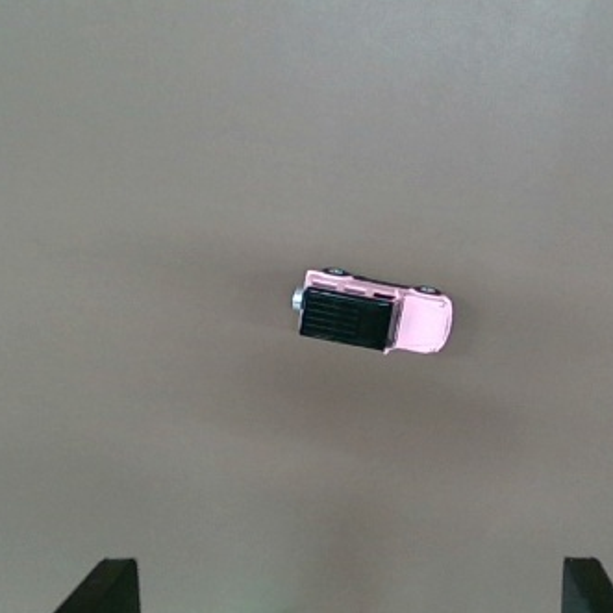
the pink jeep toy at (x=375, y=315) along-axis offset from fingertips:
0.41 m
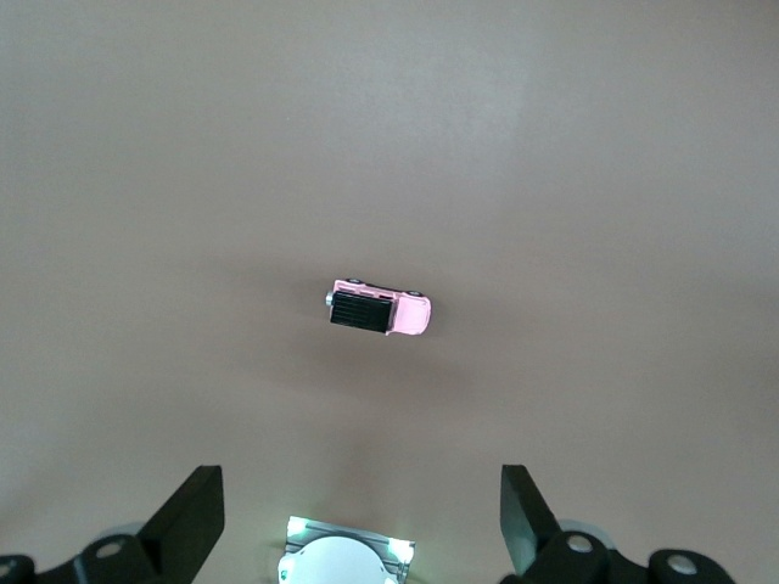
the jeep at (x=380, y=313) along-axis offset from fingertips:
0.41 m
